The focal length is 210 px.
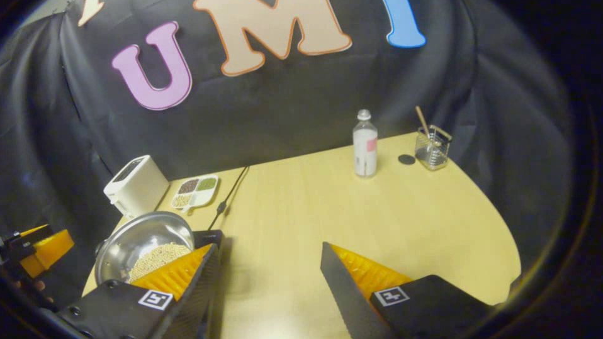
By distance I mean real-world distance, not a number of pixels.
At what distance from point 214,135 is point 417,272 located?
0.676 m

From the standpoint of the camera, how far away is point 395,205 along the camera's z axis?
442 mm

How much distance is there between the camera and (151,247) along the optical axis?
336 mm

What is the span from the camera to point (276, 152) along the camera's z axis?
2.178 ft

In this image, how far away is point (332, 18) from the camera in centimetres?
39.2

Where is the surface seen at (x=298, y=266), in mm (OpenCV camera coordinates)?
(1, 217, 359)

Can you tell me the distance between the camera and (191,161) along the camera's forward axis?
63.7cm

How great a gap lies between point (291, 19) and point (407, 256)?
67.3 centimetres

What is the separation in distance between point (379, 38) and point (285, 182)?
0.571m

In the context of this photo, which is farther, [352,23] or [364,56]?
[364,56]

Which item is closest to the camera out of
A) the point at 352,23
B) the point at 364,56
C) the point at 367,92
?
the point at 352,23

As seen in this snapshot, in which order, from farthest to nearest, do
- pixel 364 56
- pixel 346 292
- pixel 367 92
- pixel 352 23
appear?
pixel 367 92 → pixel 364 56 → pixel 352 23 → pixel 346 292

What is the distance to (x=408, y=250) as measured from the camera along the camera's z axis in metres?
0.338

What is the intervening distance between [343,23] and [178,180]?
831 mm

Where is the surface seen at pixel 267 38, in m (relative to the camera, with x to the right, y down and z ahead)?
(-0.071, -0.387, 0.416)

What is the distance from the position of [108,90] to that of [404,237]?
37.91 inches

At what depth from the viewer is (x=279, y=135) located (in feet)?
2.045

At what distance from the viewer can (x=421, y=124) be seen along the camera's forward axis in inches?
25.41

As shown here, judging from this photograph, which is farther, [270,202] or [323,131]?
[323,131]

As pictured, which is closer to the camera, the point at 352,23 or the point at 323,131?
the point at 352,23

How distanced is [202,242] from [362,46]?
69.1 centimetres

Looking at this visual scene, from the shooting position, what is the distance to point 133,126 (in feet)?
1.629

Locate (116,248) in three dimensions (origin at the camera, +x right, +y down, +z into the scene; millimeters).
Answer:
(-403, 213, 274)
